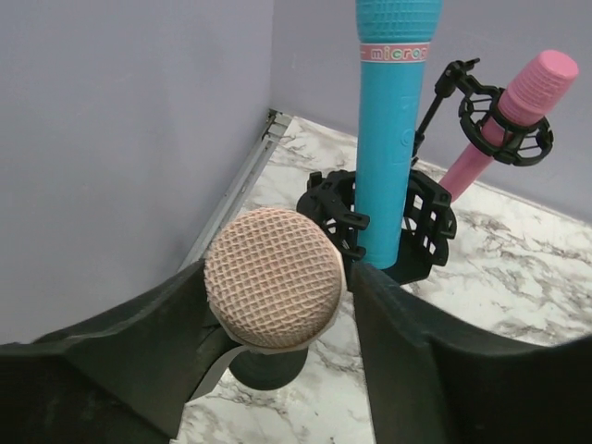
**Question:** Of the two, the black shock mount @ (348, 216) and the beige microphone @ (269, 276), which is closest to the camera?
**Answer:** the beige microphone

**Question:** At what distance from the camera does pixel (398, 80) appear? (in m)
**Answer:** 0.189 meters

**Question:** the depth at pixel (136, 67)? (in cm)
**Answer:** 30.5 centimeters

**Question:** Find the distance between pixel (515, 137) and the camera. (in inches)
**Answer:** 14.0 inches

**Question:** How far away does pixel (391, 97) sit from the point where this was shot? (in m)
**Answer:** 0.194 meters

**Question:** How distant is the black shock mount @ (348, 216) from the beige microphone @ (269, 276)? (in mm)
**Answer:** 91 millimeters

